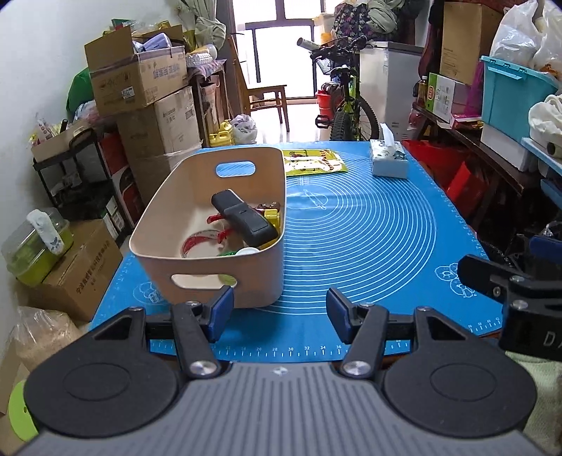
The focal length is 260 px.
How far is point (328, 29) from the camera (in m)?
2.14
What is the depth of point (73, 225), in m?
0.96
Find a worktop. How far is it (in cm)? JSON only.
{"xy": [368, 238], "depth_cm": 44.7}
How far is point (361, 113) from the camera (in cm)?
164.7
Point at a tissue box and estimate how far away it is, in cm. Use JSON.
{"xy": [390, 159], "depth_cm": 58.3}
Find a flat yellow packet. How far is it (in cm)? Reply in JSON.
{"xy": [312, 161], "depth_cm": 68.5}
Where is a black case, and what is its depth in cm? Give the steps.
Pixel: (244, 219)
Edge pixels: (232, 227), (253, 208)
Size in the image = √((253 − 232)² + (227 − 208)²) = 28 px
True size ≈ 4.4 cm
Depth = focal length × true size / size in the image = 260 × 4.4 / 28 = 40.9 cm
